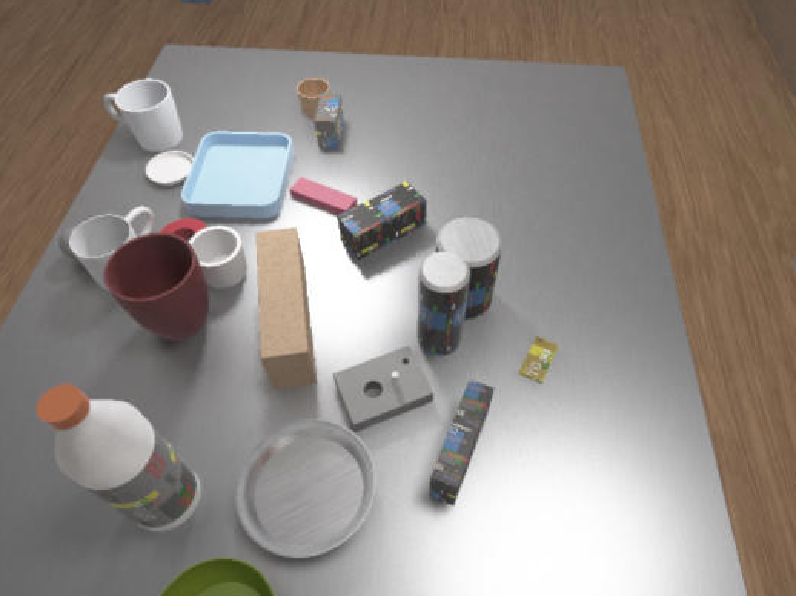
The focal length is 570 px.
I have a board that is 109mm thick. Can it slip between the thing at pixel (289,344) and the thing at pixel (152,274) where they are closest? no
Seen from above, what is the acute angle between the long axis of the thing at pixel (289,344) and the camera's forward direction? 8 degrees
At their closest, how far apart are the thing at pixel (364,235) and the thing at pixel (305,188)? 28mm
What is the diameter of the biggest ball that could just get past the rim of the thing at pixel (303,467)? 134mm
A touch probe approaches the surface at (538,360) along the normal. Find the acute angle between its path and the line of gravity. 0 degrees
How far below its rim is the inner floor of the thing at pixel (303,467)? 19mm
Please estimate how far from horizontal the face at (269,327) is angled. 0 degrees
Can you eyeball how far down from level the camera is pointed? 54 degrees
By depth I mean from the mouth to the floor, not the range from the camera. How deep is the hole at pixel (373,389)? 18mm
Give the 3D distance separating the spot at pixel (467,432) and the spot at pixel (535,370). 138mm
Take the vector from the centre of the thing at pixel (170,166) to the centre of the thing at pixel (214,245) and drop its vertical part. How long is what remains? 220mm
